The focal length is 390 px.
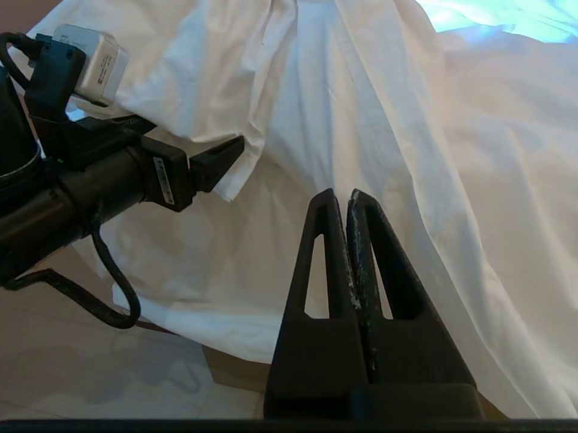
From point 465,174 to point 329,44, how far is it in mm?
147

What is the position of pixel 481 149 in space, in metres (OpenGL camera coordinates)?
(0.141, 0.049, -0.274)

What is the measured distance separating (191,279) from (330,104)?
1.082 feet

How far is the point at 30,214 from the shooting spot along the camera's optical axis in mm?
248

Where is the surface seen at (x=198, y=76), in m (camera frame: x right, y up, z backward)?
(-0.077, 0.120, -0.336)

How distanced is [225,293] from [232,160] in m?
0.247

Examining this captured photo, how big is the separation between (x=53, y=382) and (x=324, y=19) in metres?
0.882

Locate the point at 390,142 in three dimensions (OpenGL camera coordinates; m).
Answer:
(0.073, 0.053, -0.273)

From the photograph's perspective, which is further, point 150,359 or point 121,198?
point 150,359

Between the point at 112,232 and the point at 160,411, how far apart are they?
43.4 cm

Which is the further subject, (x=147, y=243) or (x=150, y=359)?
(x=150, y=359)

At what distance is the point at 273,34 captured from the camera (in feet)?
1.203

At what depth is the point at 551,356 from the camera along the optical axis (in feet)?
0.865

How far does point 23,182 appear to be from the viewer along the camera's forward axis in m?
0.250

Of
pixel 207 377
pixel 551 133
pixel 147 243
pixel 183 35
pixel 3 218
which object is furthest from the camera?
pixel 207 377

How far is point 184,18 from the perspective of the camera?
0.385 meters

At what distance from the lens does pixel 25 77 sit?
0.259 metres

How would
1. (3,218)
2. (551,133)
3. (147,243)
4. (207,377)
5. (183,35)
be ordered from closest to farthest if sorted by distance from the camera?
(3,218)
(551,133)
(183,35)
(147,243)
(207,377)

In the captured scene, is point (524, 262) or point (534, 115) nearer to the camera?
point (524, 262)

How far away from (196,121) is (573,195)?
0.297 m

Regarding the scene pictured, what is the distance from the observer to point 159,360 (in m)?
0.843

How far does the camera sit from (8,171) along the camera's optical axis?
0.796 feet

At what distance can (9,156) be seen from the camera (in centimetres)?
24.0
